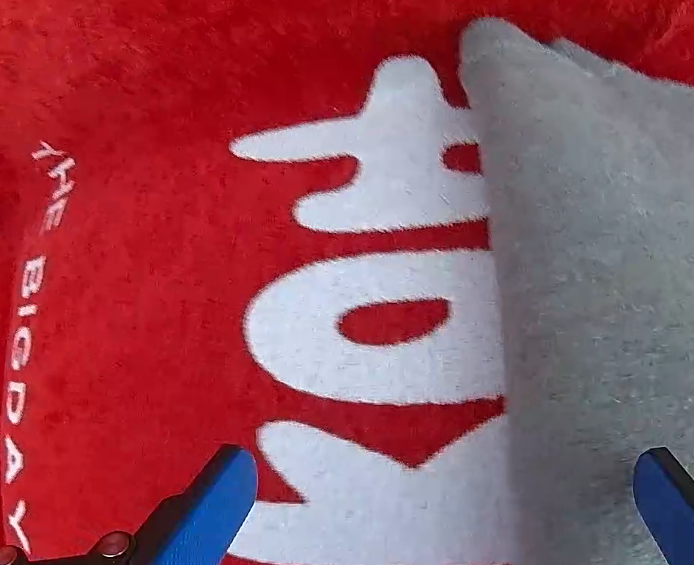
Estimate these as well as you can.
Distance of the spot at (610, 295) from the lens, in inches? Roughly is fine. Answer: Somewhere near 5 in.
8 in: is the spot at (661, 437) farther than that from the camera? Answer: Nope
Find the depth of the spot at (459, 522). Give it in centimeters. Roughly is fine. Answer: About 15 cm.
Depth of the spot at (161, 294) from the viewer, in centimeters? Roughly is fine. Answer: Close to 22 cm.
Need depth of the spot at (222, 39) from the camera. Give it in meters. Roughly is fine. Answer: 0.19 m.
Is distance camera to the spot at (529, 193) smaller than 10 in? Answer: Yep
